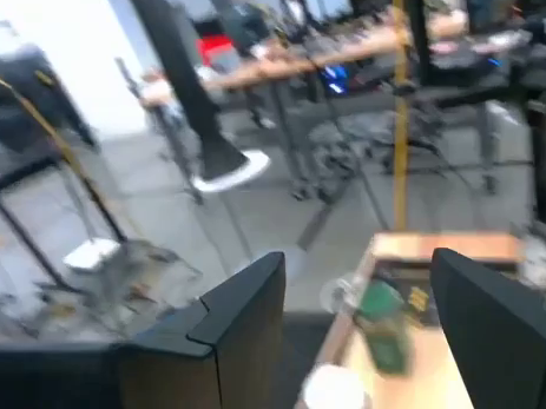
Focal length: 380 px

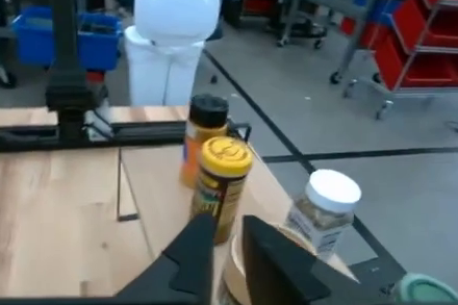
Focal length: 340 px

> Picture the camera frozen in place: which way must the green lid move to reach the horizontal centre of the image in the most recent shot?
left
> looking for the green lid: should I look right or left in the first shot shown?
right
